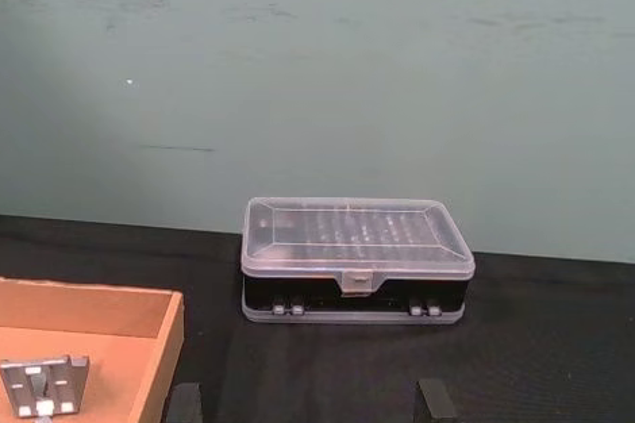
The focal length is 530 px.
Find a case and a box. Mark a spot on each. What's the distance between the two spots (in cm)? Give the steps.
Case: at (357, 258), depth ~ 35.6 cm
Box: at (19, 303), depth ~ 34.6 cm
Difference across the image ~ 22.4 cm
Depth difference = 35.6 - 34.6 = 1.0 cm
Distance = sqrt(difference across the image**2 + depth difference**2) = sqrt(22.4**2 + 1.0**2) = 22.4 cm
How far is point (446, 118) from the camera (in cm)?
65.9
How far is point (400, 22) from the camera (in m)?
0.607
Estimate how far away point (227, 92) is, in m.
0.677
